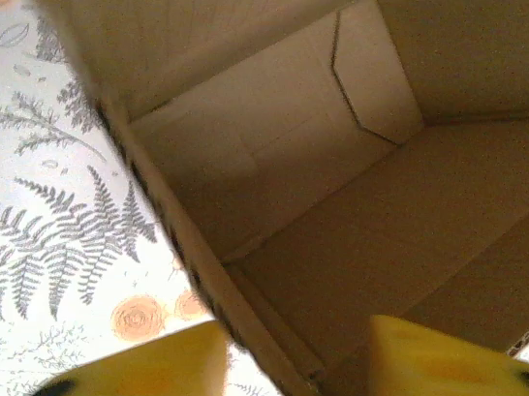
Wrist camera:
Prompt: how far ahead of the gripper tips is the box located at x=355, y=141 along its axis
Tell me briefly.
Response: Roughly 23 cm.

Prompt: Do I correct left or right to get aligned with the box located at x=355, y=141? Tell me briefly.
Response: The box located at x=355, y=141? right.

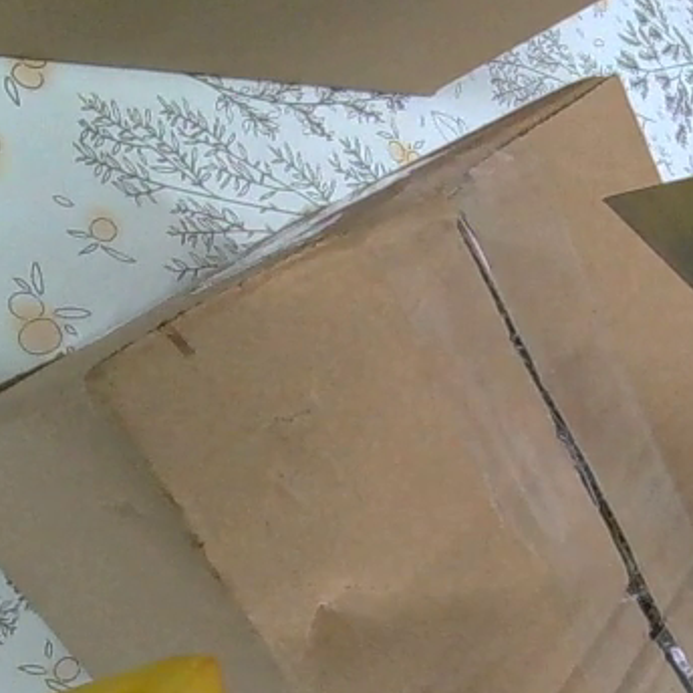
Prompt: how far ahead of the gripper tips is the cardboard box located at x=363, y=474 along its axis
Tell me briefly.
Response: Roughly 3 cm.

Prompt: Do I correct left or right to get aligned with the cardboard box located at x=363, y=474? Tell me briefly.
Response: The cardboard box located at x=363, y=474? left.

